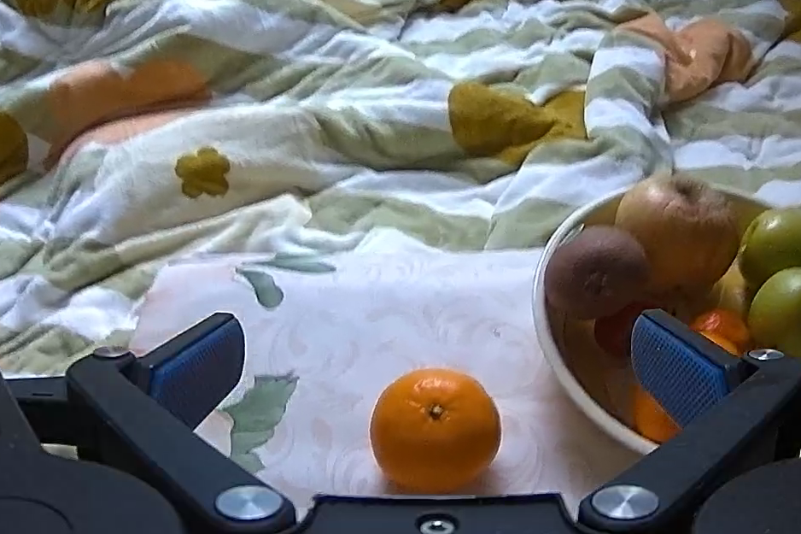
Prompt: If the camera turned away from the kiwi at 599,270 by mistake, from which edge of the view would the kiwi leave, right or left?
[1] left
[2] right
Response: [2]

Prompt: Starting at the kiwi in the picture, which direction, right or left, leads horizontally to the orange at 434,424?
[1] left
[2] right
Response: [1]

